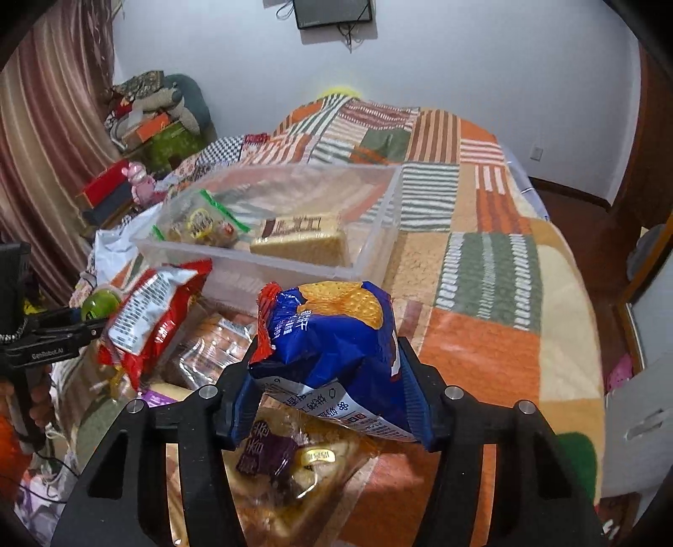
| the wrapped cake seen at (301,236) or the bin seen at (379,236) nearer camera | The bin. |
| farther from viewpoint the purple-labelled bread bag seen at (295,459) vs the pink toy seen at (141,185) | The pink toy. |
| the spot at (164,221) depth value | 255 millimeters. |
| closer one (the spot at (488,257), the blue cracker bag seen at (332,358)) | The blue cracker bag seen at (332,358). |
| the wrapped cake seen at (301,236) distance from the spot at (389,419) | 141 millimeters. |
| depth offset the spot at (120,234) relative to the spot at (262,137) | -249 millimeters. |
